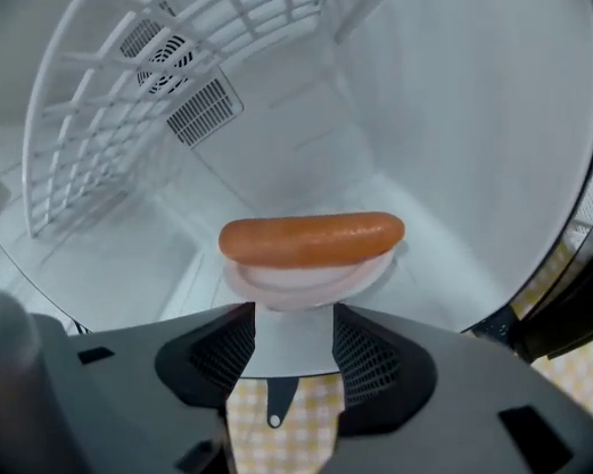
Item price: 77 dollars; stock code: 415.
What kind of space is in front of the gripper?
A white, box-like compartment interior
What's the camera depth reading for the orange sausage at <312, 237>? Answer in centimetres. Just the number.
13.3
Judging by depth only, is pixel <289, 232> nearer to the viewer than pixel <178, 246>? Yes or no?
Yes.
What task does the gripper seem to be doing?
It seems to be reaching into the white compartment, either to place or to pick up something.
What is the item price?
The item price is 77 dollars.
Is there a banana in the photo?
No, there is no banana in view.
